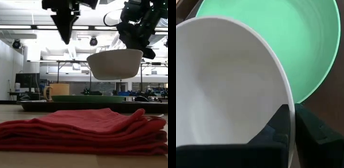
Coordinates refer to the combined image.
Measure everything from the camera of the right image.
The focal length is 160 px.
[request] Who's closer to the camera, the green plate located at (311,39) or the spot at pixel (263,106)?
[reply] the spot at pixel (263,106)
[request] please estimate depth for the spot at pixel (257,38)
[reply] ~113mm
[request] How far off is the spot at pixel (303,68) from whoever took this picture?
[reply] ~245mm
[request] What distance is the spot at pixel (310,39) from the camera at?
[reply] ~245mm
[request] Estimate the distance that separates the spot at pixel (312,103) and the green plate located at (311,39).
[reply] ~102mm
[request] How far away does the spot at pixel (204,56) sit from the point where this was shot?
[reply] ~176mm
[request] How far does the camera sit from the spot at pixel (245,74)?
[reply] ~173mm
